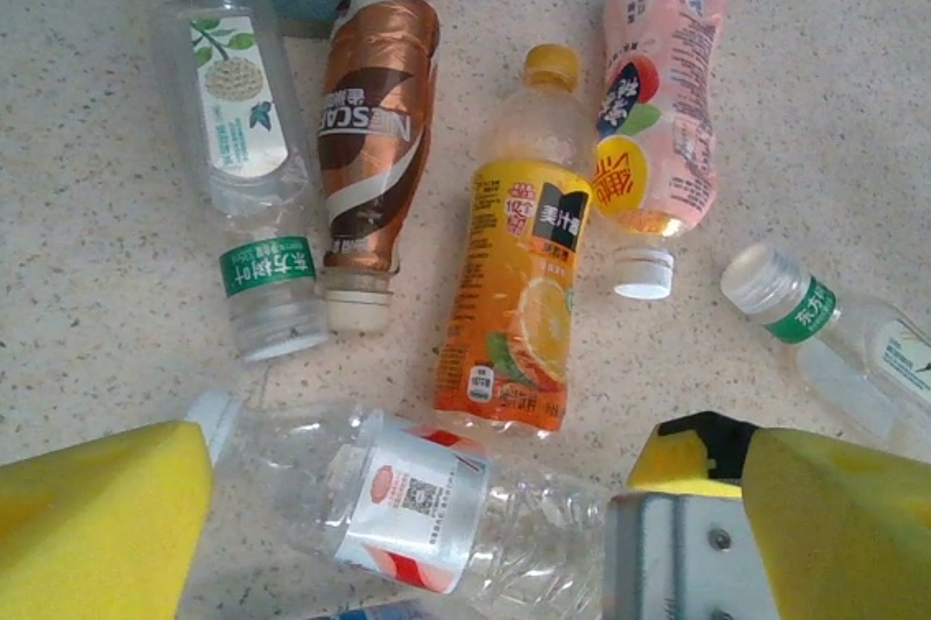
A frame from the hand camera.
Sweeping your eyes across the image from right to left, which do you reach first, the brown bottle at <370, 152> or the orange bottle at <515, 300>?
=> the orange bottle
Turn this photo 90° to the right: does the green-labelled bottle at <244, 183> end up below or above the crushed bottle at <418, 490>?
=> above
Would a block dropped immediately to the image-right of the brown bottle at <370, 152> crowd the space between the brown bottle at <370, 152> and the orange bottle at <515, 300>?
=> yes
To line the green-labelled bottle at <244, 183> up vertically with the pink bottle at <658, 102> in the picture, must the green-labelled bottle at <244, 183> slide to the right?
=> yes
